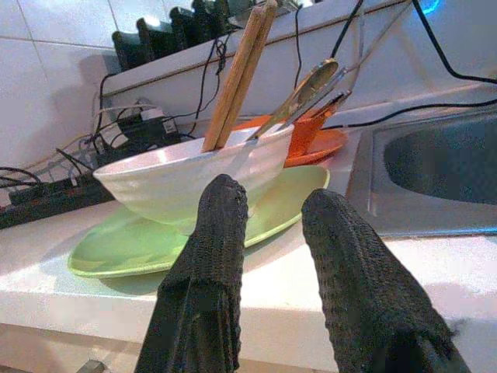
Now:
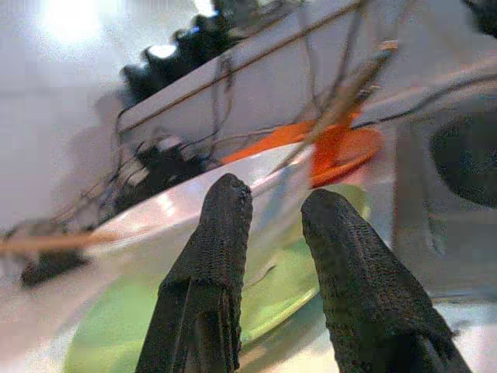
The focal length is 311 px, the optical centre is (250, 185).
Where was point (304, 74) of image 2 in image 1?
[290, 72]
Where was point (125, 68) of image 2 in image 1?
[115, 34]
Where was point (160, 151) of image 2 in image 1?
[143, 119]
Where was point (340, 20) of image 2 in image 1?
[329, 30]
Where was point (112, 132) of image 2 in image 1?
[95, 95]
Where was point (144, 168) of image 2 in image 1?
[124, 134]
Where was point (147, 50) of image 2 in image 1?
[141, 20]
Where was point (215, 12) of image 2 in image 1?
out of view
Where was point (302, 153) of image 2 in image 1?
[285, 127]
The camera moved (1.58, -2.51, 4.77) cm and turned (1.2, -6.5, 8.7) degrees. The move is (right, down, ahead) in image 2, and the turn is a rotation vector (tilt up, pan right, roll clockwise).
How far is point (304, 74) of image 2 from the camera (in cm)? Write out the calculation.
In image 1: (290, 72)
Lens distortion: small
Without the rotation = (290, 72) rotated by (-1.2, 6.5, -8.7) degrees = (309, 70)
Disparity in x = 309 - 304 = 5 px, too small to triangulate
Depth: about 56.2 cm
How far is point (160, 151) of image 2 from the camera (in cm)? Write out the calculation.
In image 1: (143, 119)
Lens distortion: small
Without the rotation = (143, 119) rotated by (-1.2, 6.5, -8.7) degrees = (173, 141)
Disparity in x = 173 - 160 = 13 px
Pixels from centre = 173 - 250 = -77 px
Depth = (focal length * move right - pixels from centre * move ahead) / disparity = (311 * 1.58 - (-77) * 4.77) / 13 = (491.38 - (-367.29)) / 13 = 858.67 / 13 = 66.1 cm
